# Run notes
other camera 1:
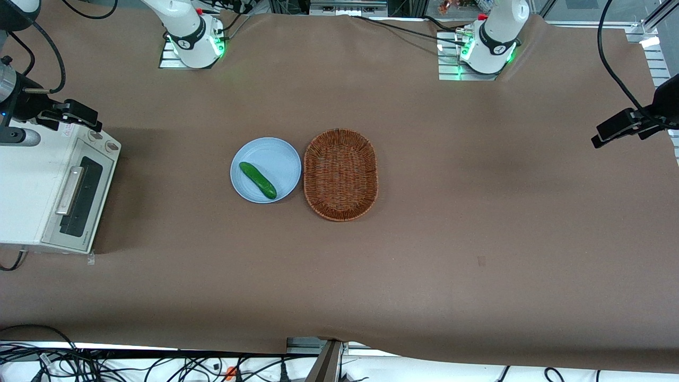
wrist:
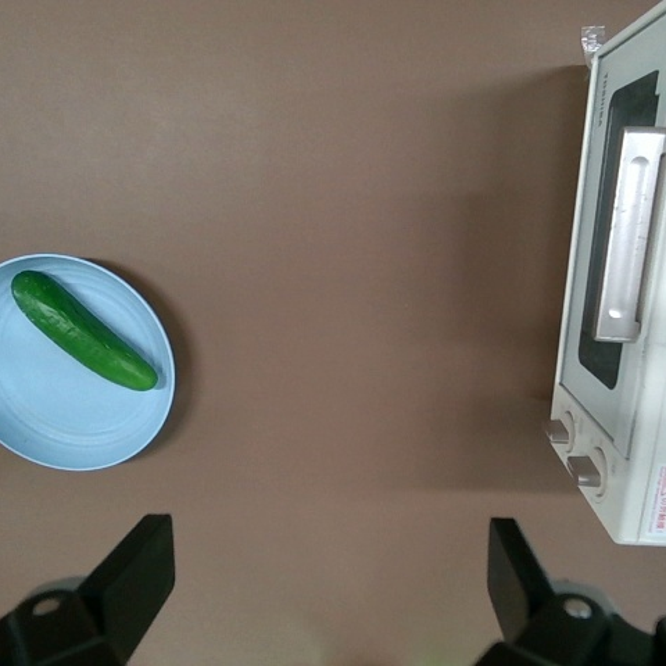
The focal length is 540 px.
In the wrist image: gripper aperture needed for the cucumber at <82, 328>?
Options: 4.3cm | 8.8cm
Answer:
4.3cm
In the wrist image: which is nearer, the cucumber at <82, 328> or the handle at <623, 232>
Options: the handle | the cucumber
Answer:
the handle
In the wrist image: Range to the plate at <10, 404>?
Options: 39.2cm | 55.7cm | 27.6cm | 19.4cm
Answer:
55.7cm
